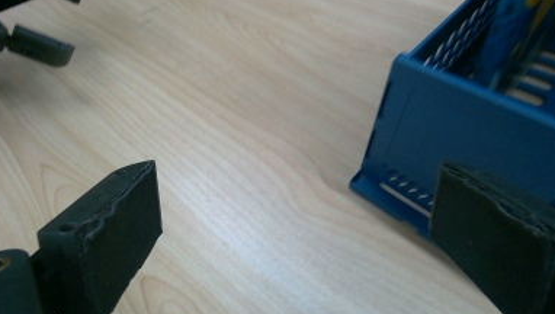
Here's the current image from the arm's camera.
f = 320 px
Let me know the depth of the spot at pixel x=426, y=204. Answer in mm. 190 millimeters
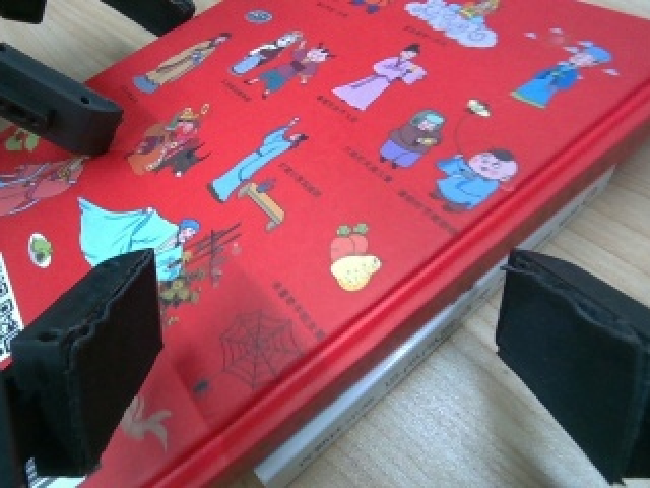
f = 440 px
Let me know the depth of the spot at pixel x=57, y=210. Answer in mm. 142 millimeters
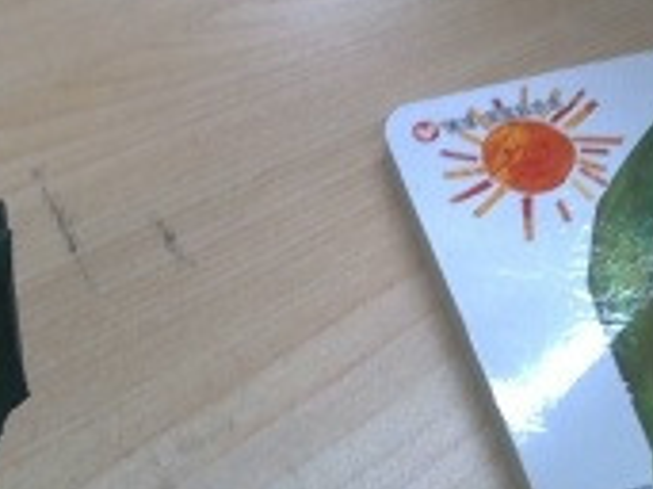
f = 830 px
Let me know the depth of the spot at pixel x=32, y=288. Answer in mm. 192 millimeters
